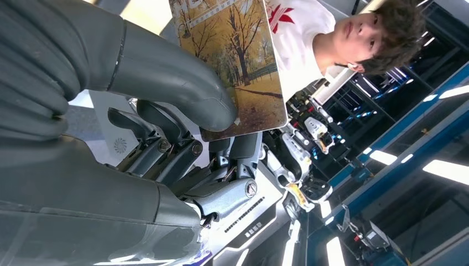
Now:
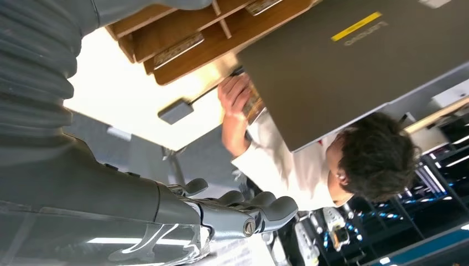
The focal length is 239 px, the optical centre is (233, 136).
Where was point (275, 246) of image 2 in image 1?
[269, 158]
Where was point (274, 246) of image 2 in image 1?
[268, 159]
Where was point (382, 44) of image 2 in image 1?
out of view
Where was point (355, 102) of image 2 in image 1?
out of view
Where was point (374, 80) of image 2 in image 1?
out of view
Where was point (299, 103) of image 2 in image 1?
out of view
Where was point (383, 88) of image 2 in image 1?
out of view
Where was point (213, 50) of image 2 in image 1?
out of view
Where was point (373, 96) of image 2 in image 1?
out of view
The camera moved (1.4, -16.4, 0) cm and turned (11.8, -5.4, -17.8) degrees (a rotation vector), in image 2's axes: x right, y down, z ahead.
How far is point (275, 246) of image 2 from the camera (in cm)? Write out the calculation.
Match in image 1: (269, 158)
Lens distortion: small
With the camera's turn undone = (269, 158) rotated by (-11.8, 5.4, 17.8) degrees = (277, 224)
Parallax in y = 224 - 246 = -22 px
Pixels from centre = 224 - 136 = 88 px
Depth = (focal length · move down - pixels from centre · move ahead) / parallax = (239 · (-16.4) - 88 · 0) / (-22) = (-3919.6 - 0) / (-22) = -3919.6 / (-22) = 178.2 cm
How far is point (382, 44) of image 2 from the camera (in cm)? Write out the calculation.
Match in image 1: out of view, so can't triangulate
Depth by eye ≈ 32.3 cm
